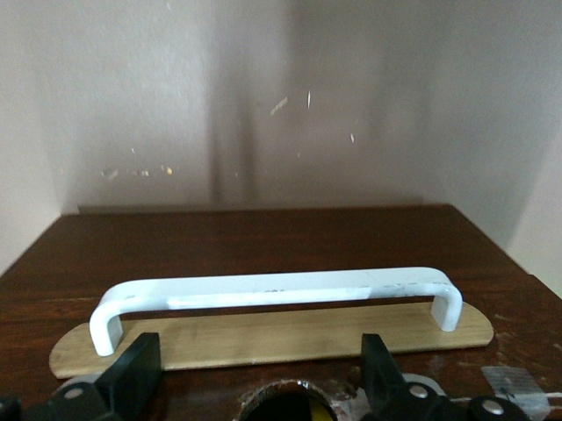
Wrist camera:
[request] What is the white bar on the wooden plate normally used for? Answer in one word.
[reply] Pulling
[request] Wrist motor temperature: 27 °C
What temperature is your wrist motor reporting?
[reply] 27 °C
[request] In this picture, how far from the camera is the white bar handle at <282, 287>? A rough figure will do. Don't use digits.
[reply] fifteen centimetres
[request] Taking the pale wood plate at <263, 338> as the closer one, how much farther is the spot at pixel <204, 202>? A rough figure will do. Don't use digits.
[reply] thirteen centimetres
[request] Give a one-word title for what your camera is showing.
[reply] Handle
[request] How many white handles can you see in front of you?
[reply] There is one white handle.
